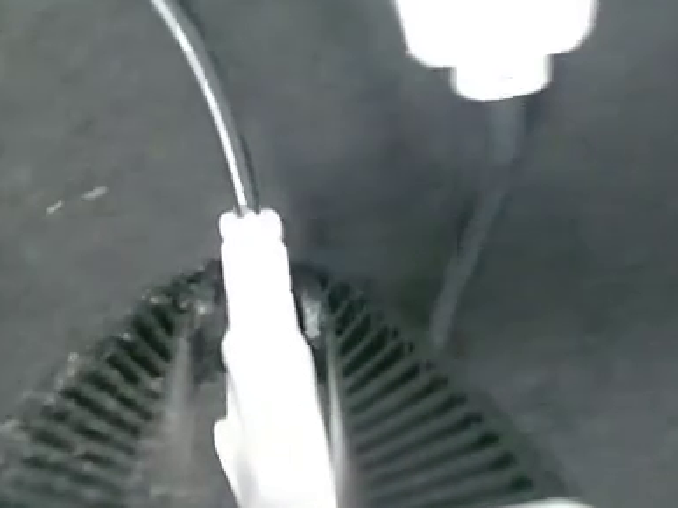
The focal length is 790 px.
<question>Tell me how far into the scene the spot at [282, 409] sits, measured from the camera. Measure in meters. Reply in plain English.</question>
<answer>Approximately 0.117m.</answer>
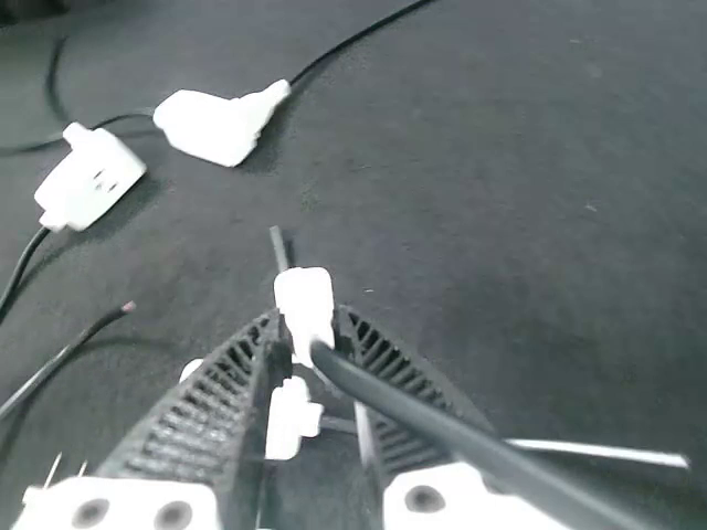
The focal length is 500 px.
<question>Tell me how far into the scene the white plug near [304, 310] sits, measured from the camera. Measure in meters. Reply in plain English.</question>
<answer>Approximately 0.129m.</answer>
